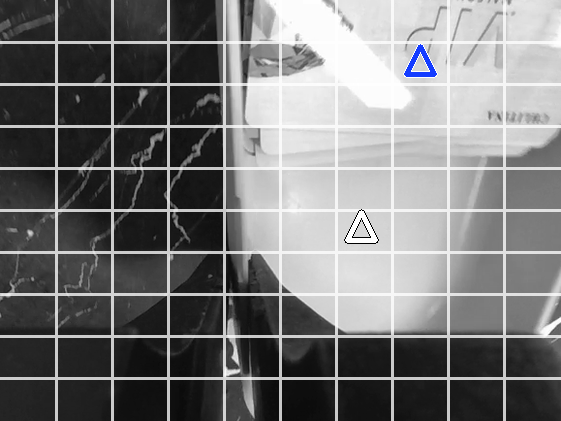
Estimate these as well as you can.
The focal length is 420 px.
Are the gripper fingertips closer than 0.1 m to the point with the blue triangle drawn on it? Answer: Yep.
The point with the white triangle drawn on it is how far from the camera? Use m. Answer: 0.155 m.
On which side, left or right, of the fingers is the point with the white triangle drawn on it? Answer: Right.
